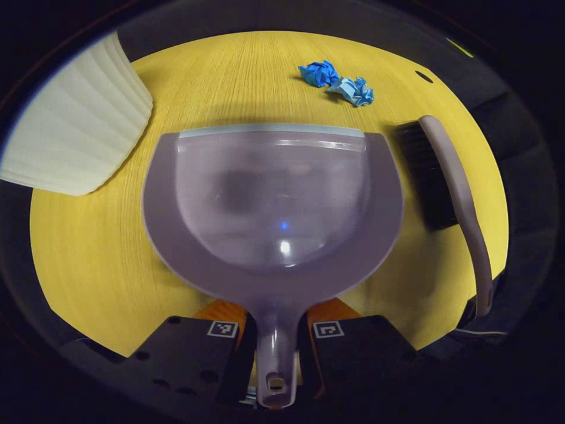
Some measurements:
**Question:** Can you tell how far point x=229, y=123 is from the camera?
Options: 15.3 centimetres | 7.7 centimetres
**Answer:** 15.3 centimetres

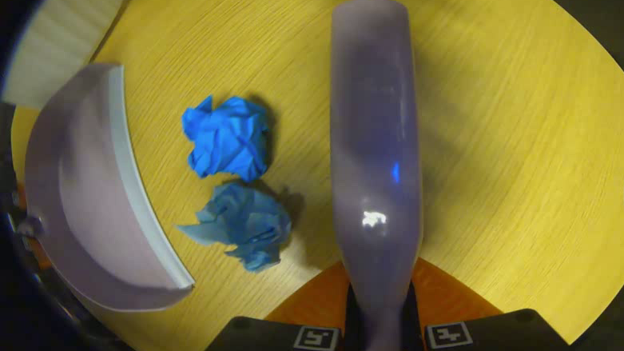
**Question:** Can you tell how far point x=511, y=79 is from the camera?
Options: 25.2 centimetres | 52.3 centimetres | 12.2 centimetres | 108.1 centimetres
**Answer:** 12.2 centimetres

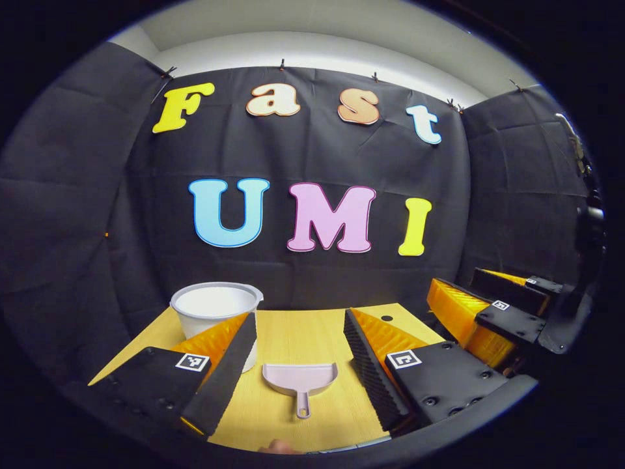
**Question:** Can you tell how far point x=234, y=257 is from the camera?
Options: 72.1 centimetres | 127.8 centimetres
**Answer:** 72.1 centimetres

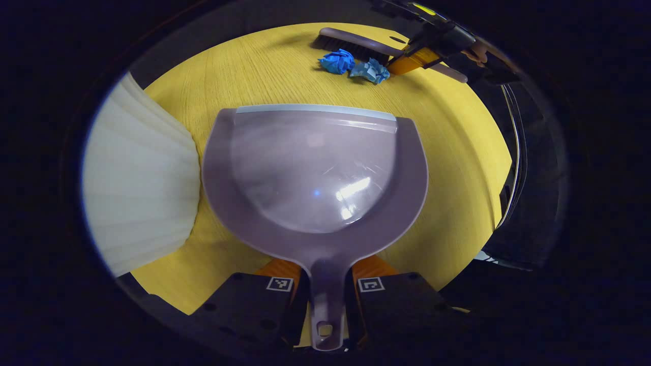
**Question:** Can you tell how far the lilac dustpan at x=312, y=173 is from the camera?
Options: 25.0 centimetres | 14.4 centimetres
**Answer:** 14.4 centimetres

